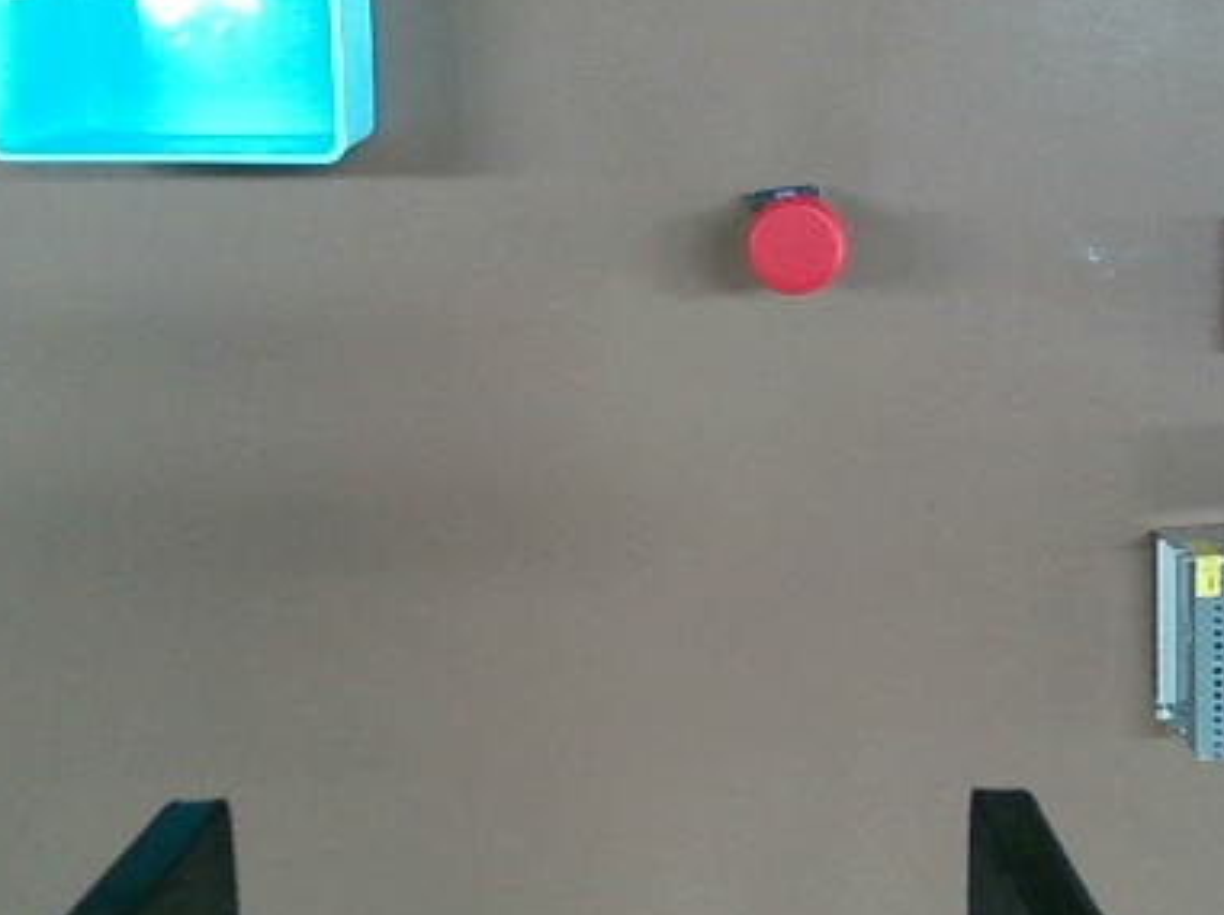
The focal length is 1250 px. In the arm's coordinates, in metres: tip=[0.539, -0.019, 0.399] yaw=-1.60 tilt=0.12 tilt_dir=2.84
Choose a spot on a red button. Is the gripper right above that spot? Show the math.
Red button: pixel (795, 235)
Going straight down, the gripper lands at: (694, 309)
Error right in the picture ~ 0.042 m
Error up in the picture ~ 0.040 m
Picture right, in the arm's axes = (cos(yaw), sin(yaw)) = (cos(-1.60), sin(-1.60)) = (-0.029, -1.000)
Picture up, in the arm's axes = (-sin(yaw), cos(yaw)) = (1.000, -0.029)
Move = error right * picture right + error up * picture up = 0.042 * (-0.029, -1.000) + 0.040 * (1.000, -0.029) = (0.039, -0.043) m
New position = tip + move = (0.539, -0.019) + (0.039, -0.043) = (0.578, -0.062) m
Distance to move = sqrt(0.039**2 + (-0.043)**2) = 0.058 m
Lined up (within 0.02 m)? 0.058 >= 0.02, so no
